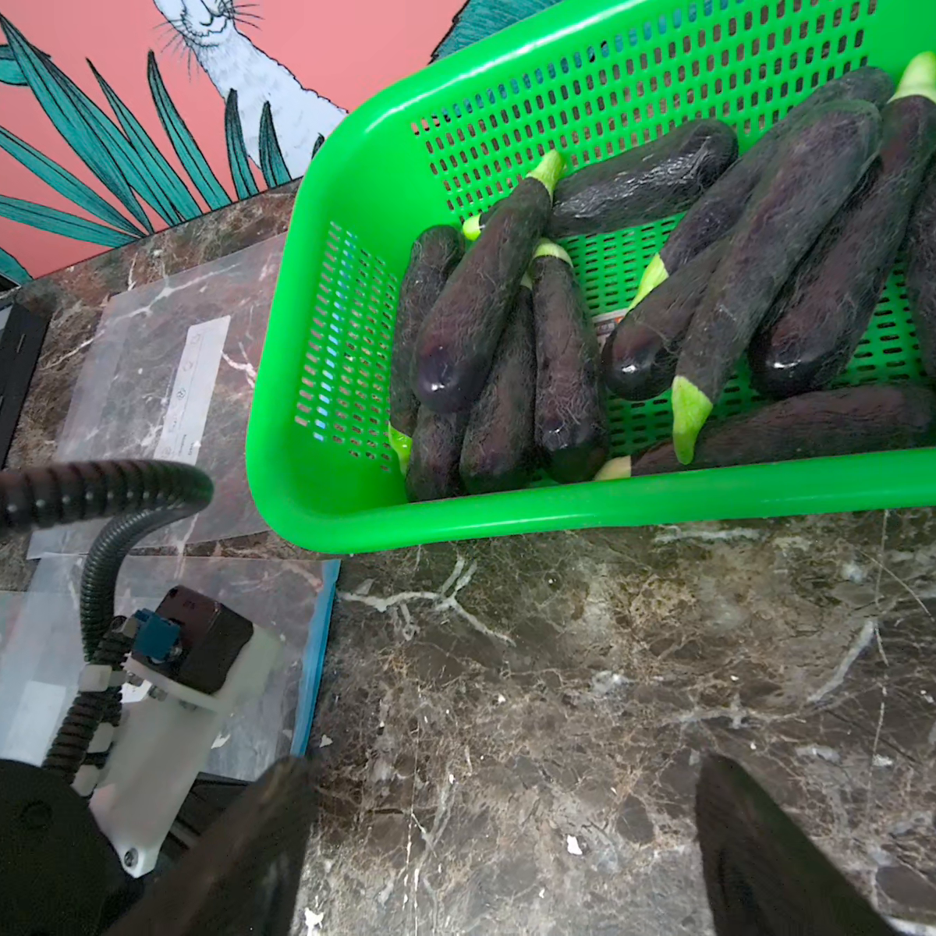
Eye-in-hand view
Is there more horizontal room between the eggplants at (785, 242) and the right edge of the photo than between it and the left edge?
no

Is the eggplants at (785, 242) in the direction the gripper goes when it moves left in the camera image?
no

